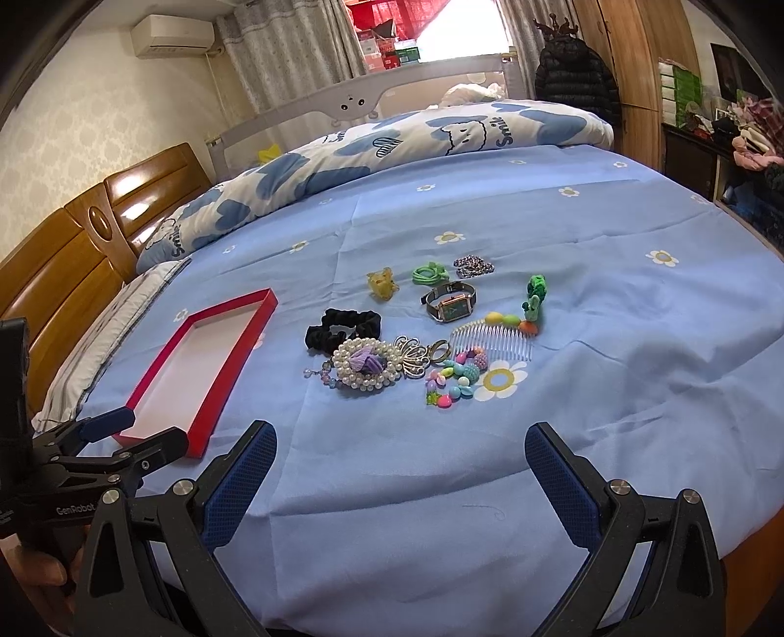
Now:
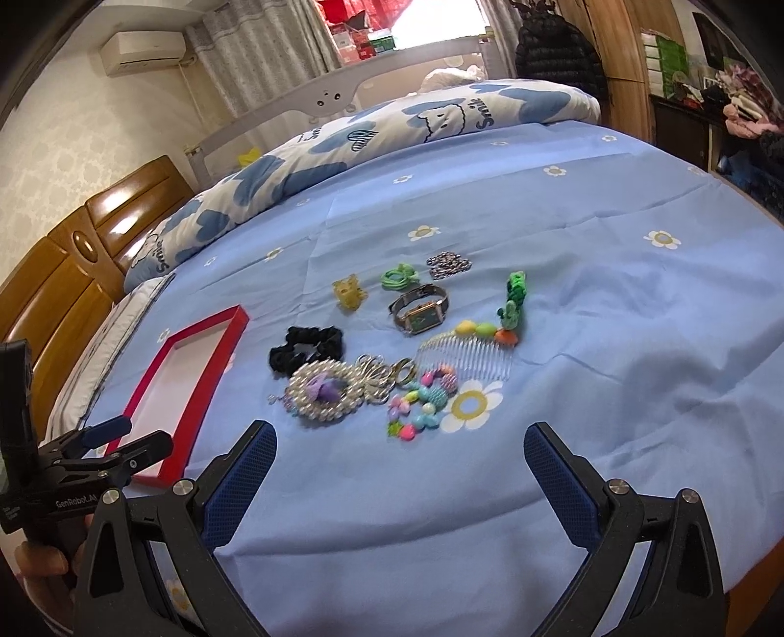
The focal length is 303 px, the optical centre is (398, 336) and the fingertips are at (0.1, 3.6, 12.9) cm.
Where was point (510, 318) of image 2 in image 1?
[534, 310]
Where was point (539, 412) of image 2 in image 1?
[558, 384]
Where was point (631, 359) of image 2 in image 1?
[633, 348]
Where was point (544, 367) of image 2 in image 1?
[561, 351]
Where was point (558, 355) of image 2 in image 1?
[573, 341]
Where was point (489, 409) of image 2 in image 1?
[516, 383]
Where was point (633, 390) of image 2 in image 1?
[634, 372]
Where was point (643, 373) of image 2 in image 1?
[642, 360]
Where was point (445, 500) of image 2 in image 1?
[481, 456]
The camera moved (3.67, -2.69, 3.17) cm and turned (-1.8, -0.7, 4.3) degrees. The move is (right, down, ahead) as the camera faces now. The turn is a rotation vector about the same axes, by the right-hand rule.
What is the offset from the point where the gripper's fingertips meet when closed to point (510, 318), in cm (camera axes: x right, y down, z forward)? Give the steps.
In image 1: (534, 310)
Lens distortion: too large to triangulate
Depth by eye ~ 22.2 cm
Right of the camera ~ 8.7 cm
Down from the camera ~ -1.4 cm
Offset = (right, down, depth) - fingertips = (8.7, -1.4, 22.2) - (0.1, 3.6, 12.9) = (8.6, -5.0, 9.3) cm
Would closing now pinch that exact spot? no
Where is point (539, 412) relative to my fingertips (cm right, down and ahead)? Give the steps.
In image 1: (558, 384)
Lens distortion: large, but it has little effect on this depth
With the camera's turn undone = (558, 384) rotated by (1.8, 0.7, -4.3) degrees = (565, 362)
Shift in y = 362 - 412 = -50 px
Pixels from centre = 362 - 336 = 26 px
Depth = (focal length * move down - pixels from centre * move ahead) / shift = (303 * (-2.69) - 26 * 3.17) / (-50) = (-815.07 - 82.42) / (-50) = -897.49 / (-50) = 17.9 cm
Right of the camera ~ 9.3 cm
Down from the camera ~ 4.9 cm
Offset = (right, down, depth) - fingertips = (9.3, 4.9, 17.9) - (0.1, 3.6, 12.9) = (9.2, 1.3, 5.0) cm
Would closing now pinch that exact spot? no
